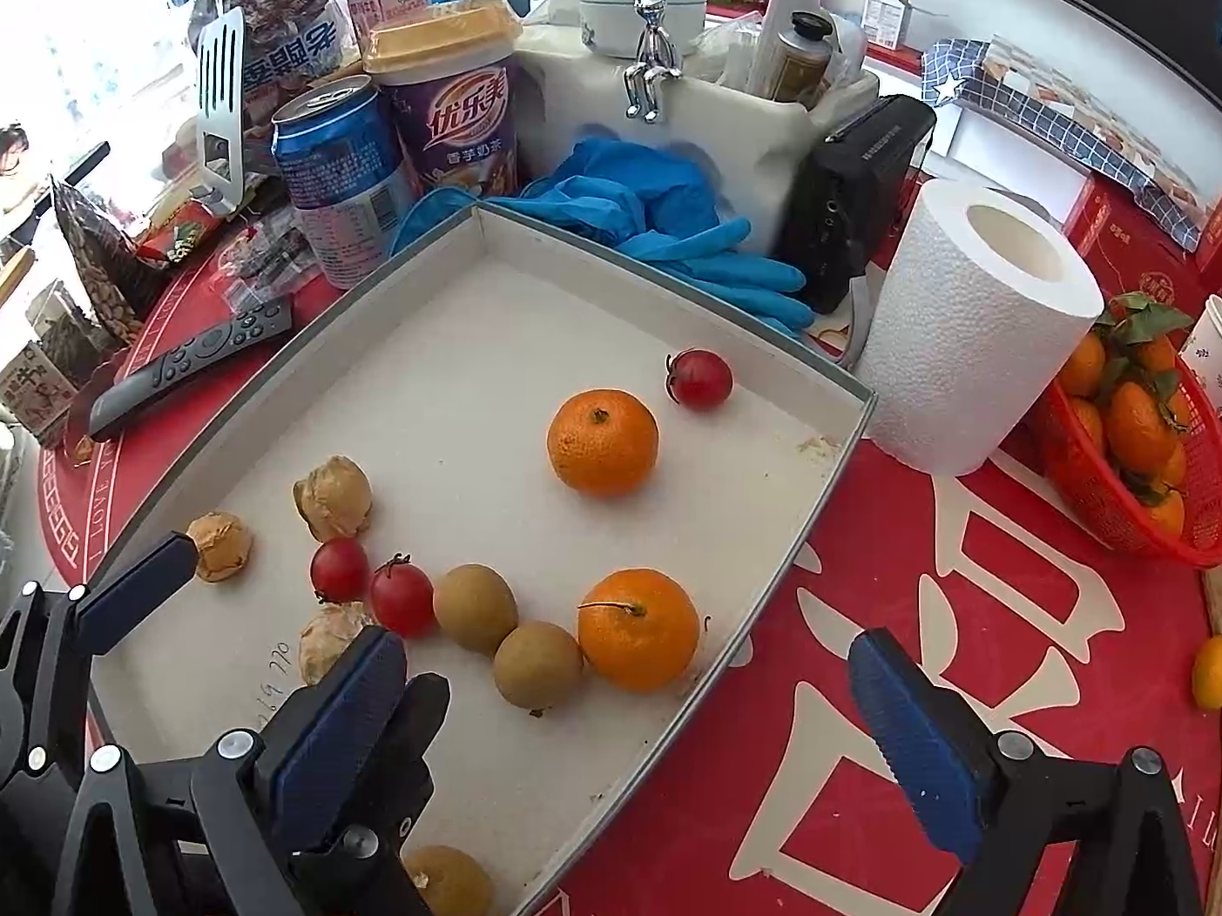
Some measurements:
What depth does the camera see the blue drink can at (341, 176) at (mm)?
199 mm
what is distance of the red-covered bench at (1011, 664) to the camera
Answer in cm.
16.1 cm
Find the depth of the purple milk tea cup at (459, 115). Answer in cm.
21.2 cm
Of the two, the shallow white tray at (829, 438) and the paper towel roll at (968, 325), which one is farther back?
the shallow white tray
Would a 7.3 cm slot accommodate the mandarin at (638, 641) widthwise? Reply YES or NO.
YES
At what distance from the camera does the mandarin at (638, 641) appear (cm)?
14.0 cm
